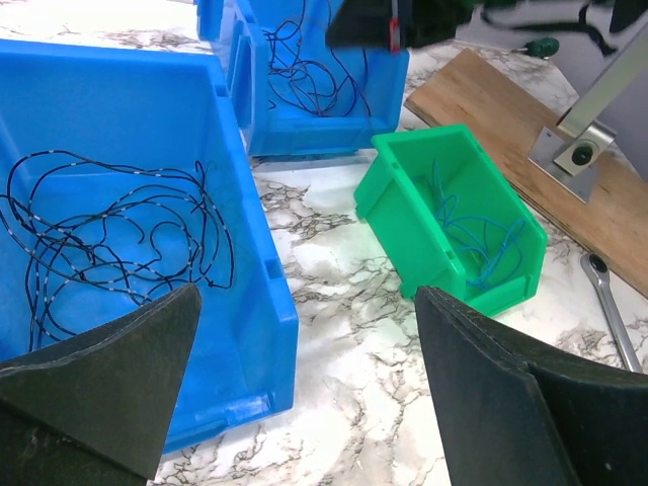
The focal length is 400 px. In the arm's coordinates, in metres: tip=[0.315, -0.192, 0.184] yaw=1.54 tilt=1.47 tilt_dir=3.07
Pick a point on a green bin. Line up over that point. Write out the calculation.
Green bin: pixel (432, 196)
Going straight down, the gripper lands at: (263, 364)
Error right in the picture ≈ 0.186 m
Error up in the picture ≈ 0.227 m
Picture right, in the arm's axes = (cos(yaw), sin(yaw)) = (cos(1.54), sin(1.54)) = (0.031, 1.000)
Picture up, in the arm's axes = (-sin(yaw), cos(yaw)) = (-1.000, 0.031)
Move = error right × picture right + error up × picture up = 0.186 × (0.031, 1.000) + 0.227 × (-1.000, 0.031) = (-0.221, 0.193) m
Target = tip + move = (0.315, -0.192) + (-0.221, 0.193) = (0.094, 0.001) m
Length of the move = √((-0.221)² + 0.193²) = 0.293 m
Lined up to begin with (within 0.02 m)? 0.293 ≥ 0.02, so no
